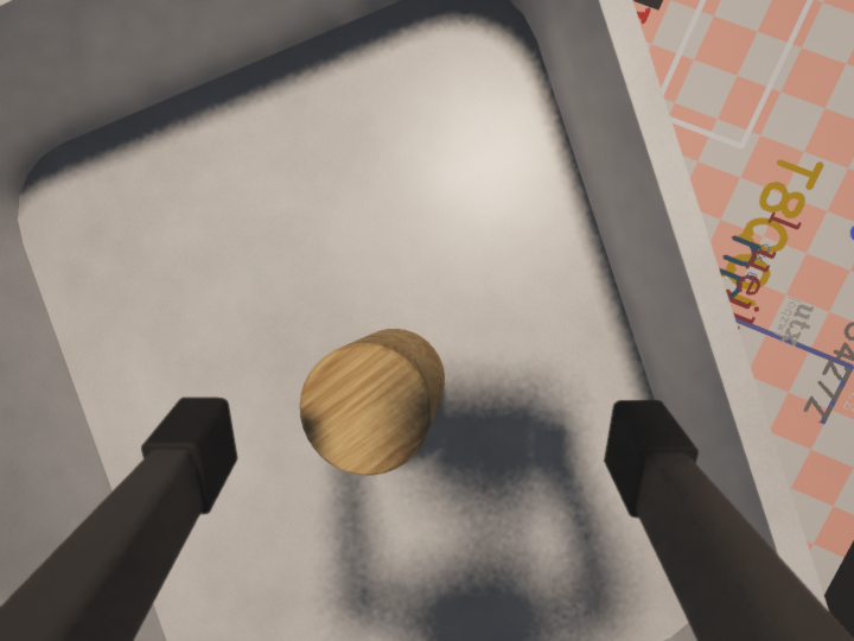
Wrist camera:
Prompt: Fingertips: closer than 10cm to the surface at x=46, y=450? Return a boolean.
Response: False

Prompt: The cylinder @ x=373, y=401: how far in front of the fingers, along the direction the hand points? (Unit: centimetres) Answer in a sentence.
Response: The approach-axis offset between the TCP and the cylinder @ x=373, y=401 is 5.2cm.

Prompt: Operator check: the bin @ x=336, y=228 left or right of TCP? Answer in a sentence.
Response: From the hand's current position, the bin @ x=336, y=228 is to the left.

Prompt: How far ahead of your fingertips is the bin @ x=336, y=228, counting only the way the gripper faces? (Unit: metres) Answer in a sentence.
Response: The axial distance from the jaws to the bin @ x=336, y=228 is 0.127m.

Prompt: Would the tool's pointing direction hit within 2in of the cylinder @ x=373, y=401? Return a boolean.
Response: True

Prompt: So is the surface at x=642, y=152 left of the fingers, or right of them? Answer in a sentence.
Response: Horizontally, the surface at x=642, y=152 is offset from the gripper to the right.

